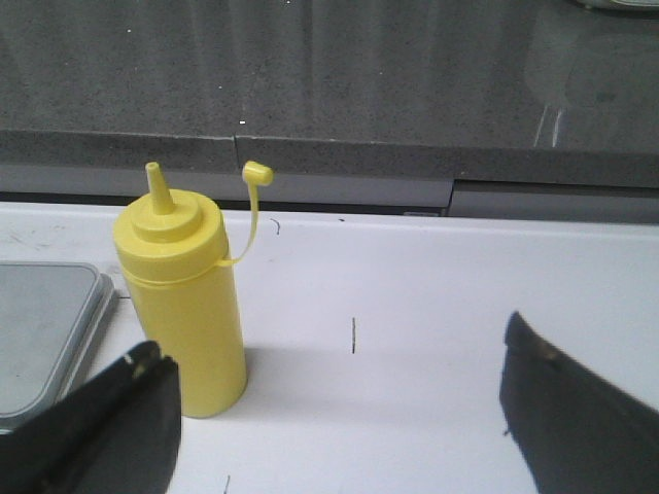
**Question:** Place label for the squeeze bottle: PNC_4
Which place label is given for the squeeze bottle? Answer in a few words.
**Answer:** PNC_4

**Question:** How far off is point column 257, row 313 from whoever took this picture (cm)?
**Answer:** About 44.9 centimetres from the camera.

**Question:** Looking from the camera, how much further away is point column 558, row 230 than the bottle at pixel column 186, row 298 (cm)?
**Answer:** 25.3 centimetres.

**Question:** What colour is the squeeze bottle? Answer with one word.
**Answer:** Yellow

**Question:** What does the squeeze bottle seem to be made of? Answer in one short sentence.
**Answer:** It seems to be made of plastic.

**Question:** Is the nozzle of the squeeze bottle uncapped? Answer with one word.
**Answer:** Yes

